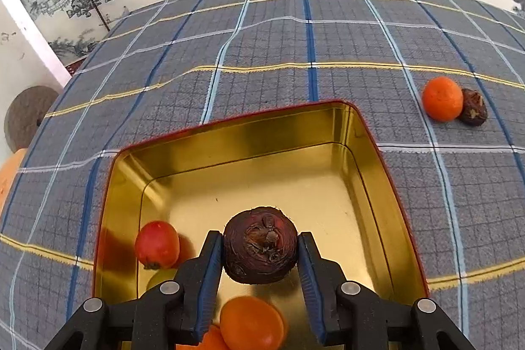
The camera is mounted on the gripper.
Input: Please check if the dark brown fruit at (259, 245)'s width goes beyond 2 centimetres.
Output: Yes.
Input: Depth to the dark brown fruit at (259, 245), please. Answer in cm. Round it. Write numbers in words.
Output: Ten centimetres.
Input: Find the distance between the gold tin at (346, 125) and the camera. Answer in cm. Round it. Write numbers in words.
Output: Seventeen centimetres.
